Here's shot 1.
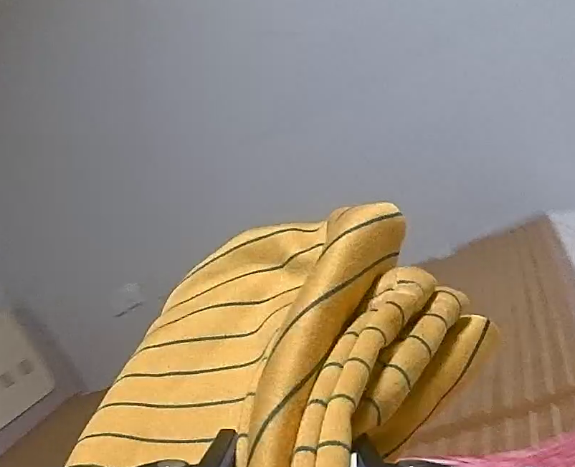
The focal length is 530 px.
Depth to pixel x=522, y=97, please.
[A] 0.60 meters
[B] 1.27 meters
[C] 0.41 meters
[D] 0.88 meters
[B]
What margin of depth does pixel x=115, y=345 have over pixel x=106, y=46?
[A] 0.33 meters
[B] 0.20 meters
[A]
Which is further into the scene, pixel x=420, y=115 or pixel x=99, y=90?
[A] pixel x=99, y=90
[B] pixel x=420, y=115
[A]
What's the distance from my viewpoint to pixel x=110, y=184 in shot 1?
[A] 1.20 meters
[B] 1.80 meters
[B]
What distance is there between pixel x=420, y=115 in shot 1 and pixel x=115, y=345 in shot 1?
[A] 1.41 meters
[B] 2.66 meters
[A]
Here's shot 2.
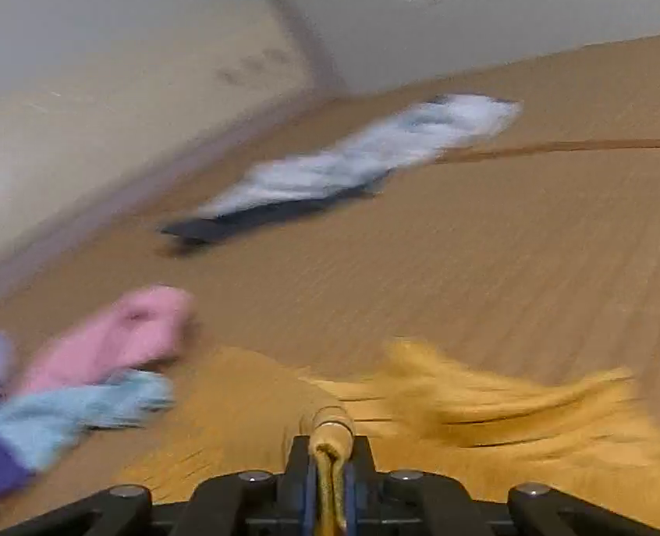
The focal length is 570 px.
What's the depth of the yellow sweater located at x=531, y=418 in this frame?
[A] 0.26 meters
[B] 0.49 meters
[A]
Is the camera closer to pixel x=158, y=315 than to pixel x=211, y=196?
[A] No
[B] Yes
[B]
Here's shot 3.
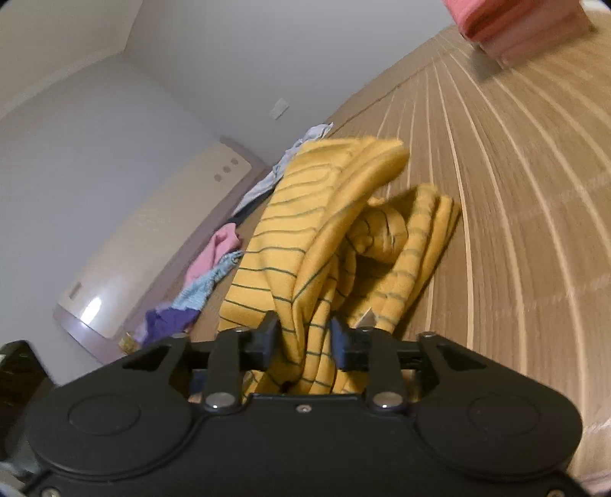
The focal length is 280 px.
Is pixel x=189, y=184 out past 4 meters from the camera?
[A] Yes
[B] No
[B]
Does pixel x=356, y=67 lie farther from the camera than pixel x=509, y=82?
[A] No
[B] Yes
[B]
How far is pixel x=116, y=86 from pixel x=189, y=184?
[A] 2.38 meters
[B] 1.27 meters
[B]
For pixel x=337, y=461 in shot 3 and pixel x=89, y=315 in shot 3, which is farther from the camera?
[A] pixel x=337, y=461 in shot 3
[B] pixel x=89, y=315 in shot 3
[B]
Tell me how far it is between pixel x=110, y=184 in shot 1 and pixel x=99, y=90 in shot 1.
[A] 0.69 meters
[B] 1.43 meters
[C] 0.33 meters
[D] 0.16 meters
[C]
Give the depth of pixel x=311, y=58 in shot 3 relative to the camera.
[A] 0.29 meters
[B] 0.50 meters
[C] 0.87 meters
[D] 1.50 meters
[D]
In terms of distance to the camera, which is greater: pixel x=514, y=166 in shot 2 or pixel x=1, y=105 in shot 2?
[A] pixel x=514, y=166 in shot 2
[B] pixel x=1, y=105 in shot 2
[B]
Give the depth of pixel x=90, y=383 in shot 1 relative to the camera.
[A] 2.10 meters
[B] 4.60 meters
[A]
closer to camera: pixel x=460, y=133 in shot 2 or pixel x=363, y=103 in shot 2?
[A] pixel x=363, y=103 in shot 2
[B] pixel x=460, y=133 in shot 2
[B]
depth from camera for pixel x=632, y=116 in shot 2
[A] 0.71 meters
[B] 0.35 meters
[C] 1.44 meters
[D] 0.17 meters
[A]
